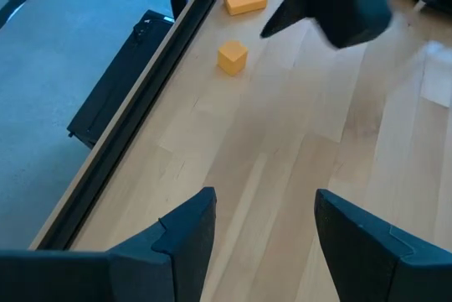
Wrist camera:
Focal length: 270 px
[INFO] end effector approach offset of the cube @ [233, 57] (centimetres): 28.6
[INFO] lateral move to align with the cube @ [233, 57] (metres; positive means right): -0.023
